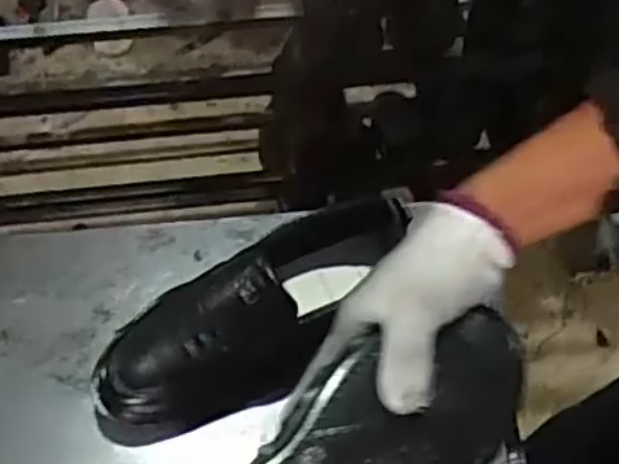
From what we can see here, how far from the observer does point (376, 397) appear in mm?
464

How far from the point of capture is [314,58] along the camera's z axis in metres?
1.166

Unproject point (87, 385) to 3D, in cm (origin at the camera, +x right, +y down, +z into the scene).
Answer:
(-18.7, 12.9, 64.7)

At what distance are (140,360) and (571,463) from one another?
0.396 m

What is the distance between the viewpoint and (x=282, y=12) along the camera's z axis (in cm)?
103.6

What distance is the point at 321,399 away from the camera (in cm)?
46.9

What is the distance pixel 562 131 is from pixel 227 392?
1.018ft

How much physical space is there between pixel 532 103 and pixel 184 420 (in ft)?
2.909

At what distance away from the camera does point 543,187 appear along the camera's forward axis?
0.504 meters

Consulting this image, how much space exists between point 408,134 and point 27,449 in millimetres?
914

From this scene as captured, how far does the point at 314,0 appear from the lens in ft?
3.441

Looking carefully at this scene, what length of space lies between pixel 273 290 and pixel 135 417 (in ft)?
0.491

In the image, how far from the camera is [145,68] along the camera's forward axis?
1.787 m

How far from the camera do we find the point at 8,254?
2.318ft

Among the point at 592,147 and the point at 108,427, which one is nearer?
the point at 592,147

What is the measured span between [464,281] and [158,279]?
12.34 inches

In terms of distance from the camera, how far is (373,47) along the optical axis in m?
1.171

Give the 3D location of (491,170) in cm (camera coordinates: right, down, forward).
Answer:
(11.0, -3.6, 50.0)

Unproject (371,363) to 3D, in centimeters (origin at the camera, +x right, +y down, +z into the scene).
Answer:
(3.7, 8.0, 47.6)
